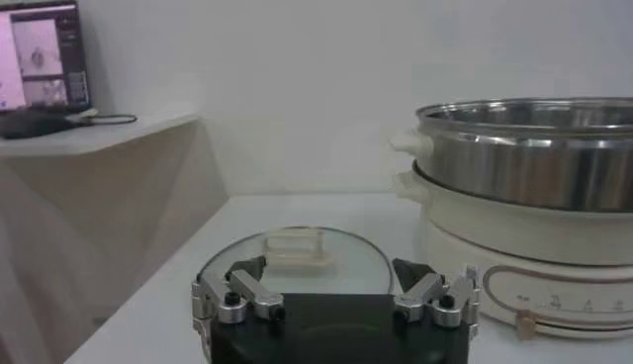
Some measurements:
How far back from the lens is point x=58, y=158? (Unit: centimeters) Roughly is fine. 90cm
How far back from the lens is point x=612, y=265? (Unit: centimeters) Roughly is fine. 30cm
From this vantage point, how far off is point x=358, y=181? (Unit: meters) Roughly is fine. 0.78m
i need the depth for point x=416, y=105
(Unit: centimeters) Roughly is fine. 70cm
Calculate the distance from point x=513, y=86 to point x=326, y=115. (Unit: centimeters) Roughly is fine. 39cm
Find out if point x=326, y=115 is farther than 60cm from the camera Yes
